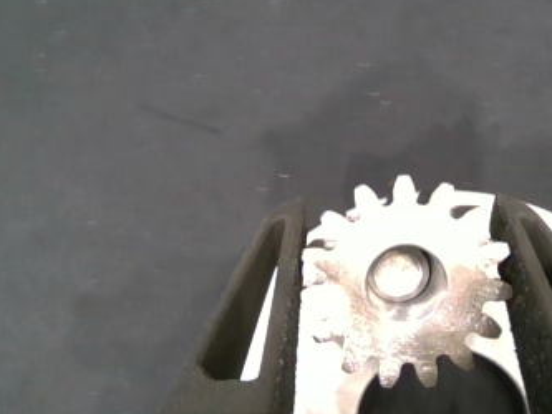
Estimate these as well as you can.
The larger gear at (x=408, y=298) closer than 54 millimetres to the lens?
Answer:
no
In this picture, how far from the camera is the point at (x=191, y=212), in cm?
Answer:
about 16.8 centimetres
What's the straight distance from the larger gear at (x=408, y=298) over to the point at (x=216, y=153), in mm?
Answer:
about 80 millimetres
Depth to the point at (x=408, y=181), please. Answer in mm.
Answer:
about 102 millimetres
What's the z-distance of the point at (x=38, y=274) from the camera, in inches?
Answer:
about 7.1 inches
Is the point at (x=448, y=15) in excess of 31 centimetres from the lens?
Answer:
no
